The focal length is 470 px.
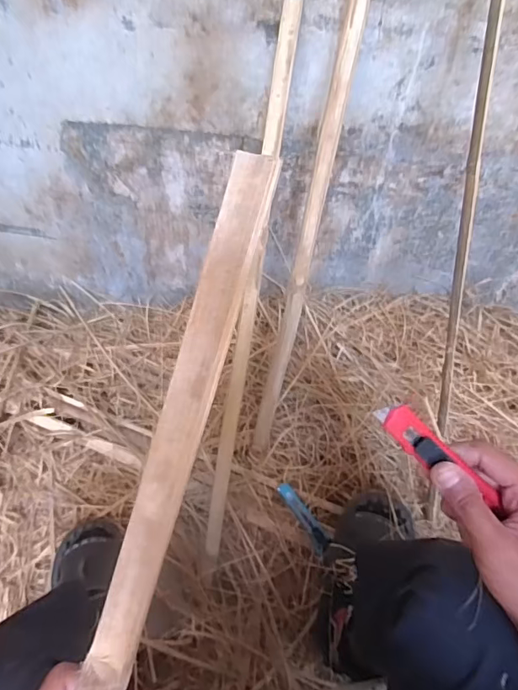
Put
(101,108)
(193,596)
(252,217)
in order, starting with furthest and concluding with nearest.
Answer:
(193,596) > (101,108) > (252,217)

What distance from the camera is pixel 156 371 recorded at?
102.3 cm

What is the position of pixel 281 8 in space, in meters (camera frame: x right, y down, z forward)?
(0.028, -0.430, 0.585)

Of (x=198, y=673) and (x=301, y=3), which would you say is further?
(x=198, y=673)

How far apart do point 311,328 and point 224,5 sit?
559 millimetres

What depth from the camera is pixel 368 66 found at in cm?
63.4

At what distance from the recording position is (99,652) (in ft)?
0.869

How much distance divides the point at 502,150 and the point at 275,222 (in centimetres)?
37.6

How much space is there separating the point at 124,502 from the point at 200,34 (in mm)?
789

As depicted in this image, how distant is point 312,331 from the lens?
94.5 centimetres

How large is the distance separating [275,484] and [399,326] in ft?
1.272

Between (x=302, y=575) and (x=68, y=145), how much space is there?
0.850 m

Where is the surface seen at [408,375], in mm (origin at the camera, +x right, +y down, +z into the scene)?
(275, 54, 895)

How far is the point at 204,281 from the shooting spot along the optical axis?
25.0 centimetres

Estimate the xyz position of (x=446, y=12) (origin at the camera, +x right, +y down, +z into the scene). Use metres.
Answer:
(0.230, -0.411, 0.573)

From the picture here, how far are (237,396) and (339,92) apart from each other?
0.442 meters

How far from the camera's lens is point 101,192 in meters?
0.871

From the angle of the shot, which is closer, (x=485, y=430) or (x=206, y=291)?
(x=206, y=291)

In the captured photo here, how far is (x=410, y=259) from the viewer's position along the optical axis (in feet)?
2.981

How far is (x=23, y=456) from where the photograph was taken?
3.061 feet

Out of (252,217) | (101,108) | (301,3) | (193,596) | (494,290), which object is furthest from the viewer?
(494,290)

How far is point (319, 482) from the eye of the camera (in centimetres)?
89.7

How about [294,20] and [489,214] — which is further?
[489,214]
